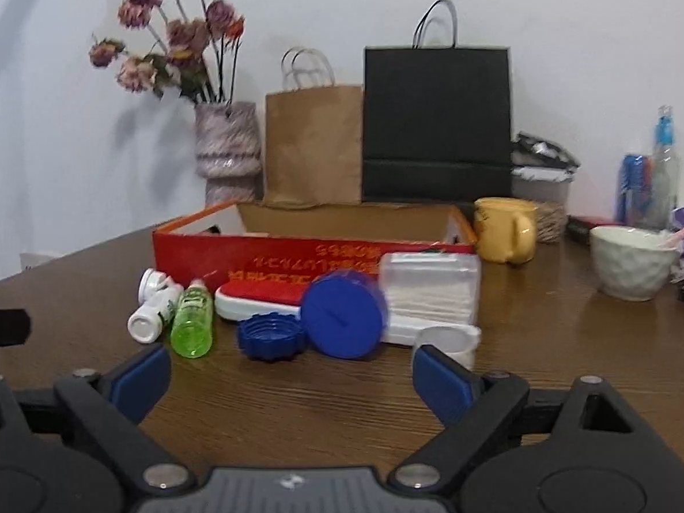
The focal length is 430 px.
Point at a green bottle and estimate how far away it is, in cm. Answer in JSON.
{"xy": [192, 320], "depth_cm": 32.1}
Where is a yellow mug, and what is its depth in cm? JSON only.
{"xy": [506, 231], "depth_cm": 52.7}
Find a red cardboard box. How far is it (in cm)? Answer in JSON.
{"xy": [293, 251], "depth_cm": 40.4}
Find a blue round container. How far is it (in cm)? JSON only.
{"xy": [345, 315], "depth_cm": 30.5}
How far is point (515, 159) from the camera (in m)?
0.628
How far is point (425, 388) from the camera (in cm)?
11.9
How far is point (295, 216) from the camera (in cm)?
63.1
